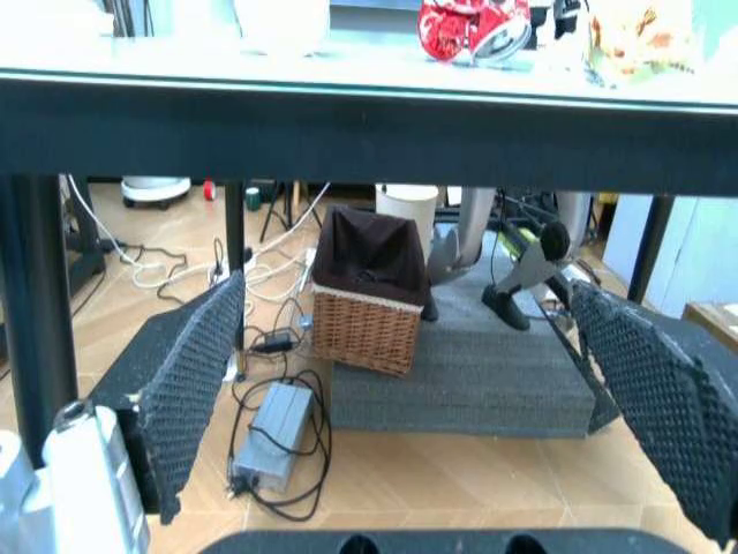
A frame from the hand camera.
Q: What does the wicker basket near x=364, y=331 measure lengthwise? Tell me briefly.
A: around 27.9 centimeters
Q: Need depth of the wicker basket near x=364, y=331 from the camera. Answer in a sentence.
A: I'd say 102.6 centimeters.
